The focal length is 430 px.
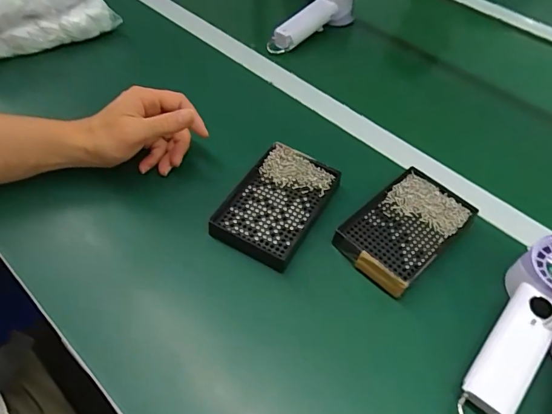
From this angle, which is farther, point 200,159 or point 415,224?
point 200,159

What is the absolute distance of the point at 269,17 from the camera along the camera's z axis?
98.4cm

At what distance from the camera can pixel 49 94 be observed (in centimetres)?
63.0

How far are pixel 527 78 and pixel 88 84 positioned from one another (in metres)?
0.840

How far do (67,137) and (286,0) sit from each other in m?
0.628

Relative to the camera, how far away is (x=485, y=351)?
37.1 centimetres

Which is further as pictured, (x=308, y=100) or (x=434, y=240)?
(x=308, y=100)

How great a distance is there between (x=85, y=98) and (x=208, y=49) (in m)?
0.202

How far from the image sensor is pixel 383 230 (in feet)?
1.492

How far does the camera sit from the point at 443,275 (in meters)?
0.425

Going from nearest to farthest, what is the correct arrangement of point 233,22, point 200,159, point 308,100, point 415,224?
point 415,224 → point 200,159 → point 308,100 → point 233,22

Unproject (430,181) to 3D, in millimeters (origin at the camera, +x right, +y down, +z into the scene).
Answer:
(175, -29, 493)

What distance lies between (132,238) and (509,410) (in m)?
0.397

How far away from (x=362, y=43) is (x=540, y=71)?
386 mm

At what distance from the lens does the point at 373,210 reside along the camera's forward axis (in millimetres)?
467

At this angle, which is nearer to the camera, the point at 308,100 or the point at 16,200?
the point at 16,200

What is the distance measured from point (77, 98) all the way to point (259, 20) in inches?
20.59

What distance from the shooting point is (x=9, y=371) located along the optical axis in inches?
19.14

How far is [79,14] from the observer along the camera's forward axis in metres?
0.627

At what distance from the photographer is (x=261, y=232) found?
44.4cm

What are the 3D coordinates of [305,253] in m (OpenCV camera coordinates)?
(0.030, 0.047, 0.435)

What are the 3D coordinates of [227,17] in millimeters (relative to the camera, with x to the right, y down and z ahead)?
(-116, -457, 1048)

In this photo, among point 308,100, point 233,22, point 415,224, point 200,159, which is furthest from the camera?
point 233,22
